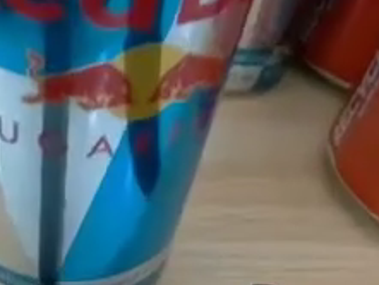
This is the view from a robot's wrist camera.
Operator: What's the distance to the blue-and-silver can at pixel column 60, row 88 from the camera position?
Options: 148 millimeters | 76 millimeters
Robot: 76 millimeters
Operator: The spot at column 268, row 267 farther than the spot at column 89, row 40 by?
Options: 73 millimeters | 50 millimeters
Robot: 73 millimeters
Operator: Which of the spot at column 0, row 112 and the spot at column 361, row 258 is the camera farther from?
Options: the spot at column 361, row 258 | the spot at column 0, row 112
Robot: the spot at column 361, row 258
